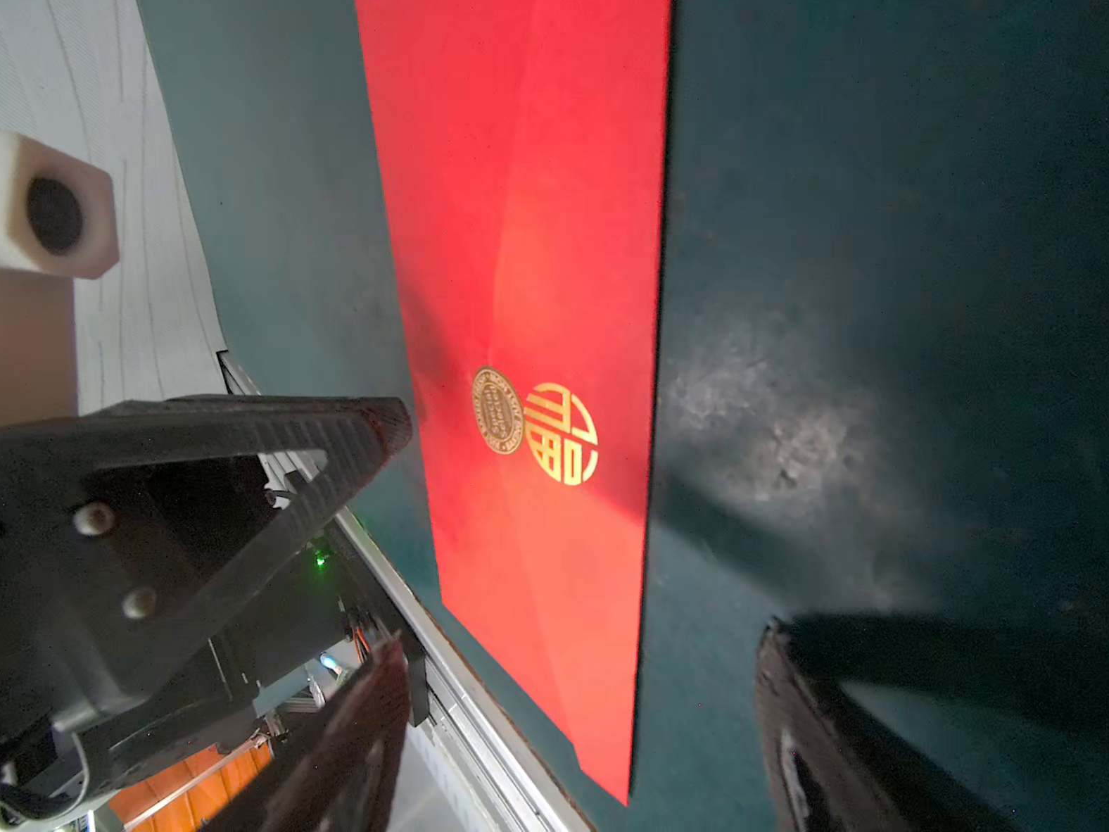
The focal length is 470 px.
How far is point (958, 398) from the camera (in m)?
0.062
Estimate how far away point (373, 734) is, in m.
0.089
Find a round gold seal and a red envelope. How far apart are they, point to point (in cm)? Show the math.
Round gold seal: pixel (492, 390), depth ~ 13.8 cm
Red envelope: pixel (515, 79), depth ~ 9.9 cm
Gap in the image plane ~ 6.1 cm
Depth gap = 13.8 - 9.9 = 3.9 cm
Distance = sqrt(gap in the image plane**2 + depth gap**2) = sqrt(6.1**2 + 3.9**2) = 7.2 cm
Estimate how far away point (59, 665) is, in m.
0.096
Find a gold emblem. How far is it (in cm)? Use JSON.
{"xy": [562, 443], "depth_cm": 12.2}
